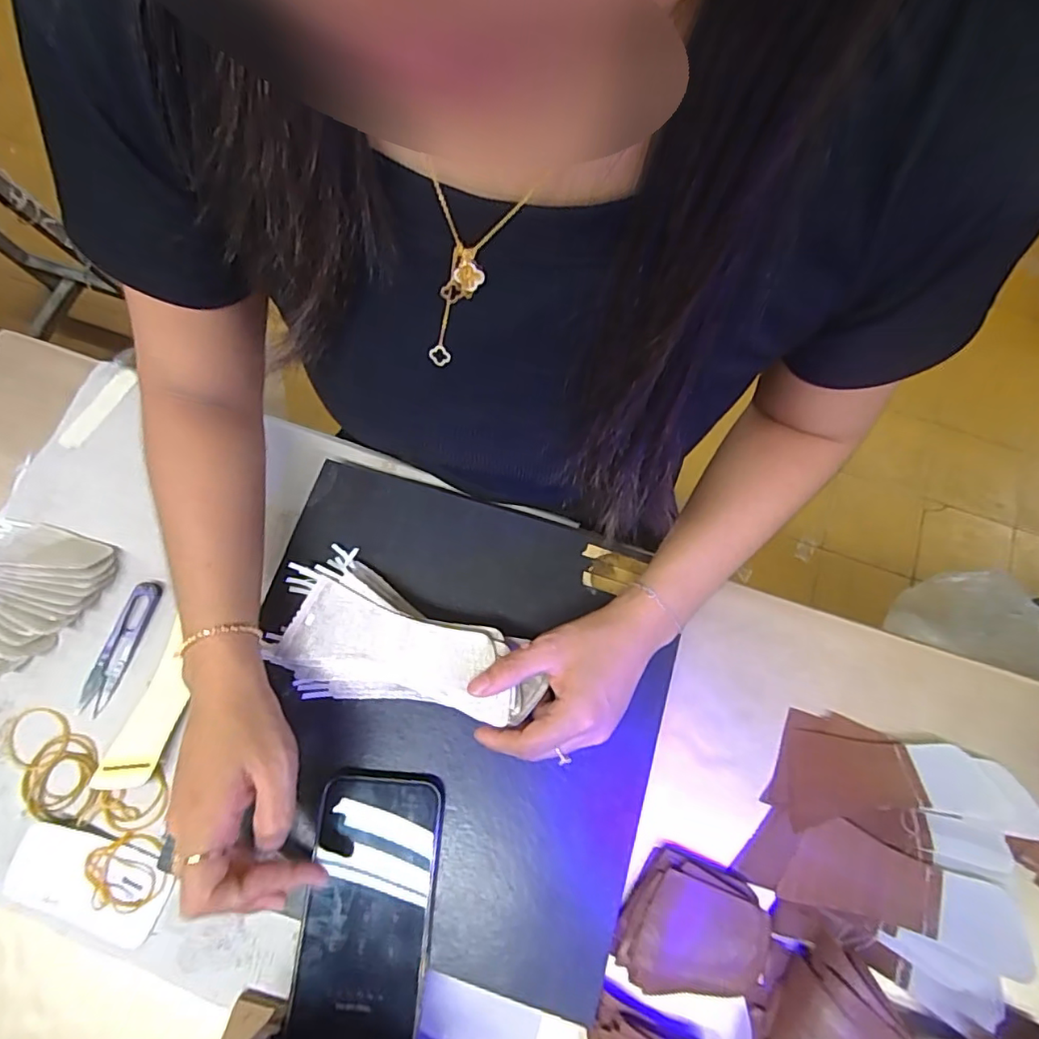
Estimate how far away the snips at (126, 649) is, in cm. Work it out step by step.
Opposite edges: (154, 581), (88, 711)
Actual span ≈ 11.1 cm
Span in pixels = √((154 − 88)² + (711 − 581)²) = 146 px
Focal length ≈ 550 px
Distance from the camera = focal length × actual span / span in pixels = 550 × 11.1 / 146 = 41.8 cm
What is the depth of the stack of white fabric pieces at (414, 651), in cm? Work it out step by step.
Opposite edges: (287, 564), (536, 707)
Actual span ≈ 19.9 cm
Span in pixels = √((536 − 287)² + (707 − 564)²) = 287 px
Distance from the camera = focal length × actual span / span in pixels = 550 × 19.9 / 287 = 38.1 cm
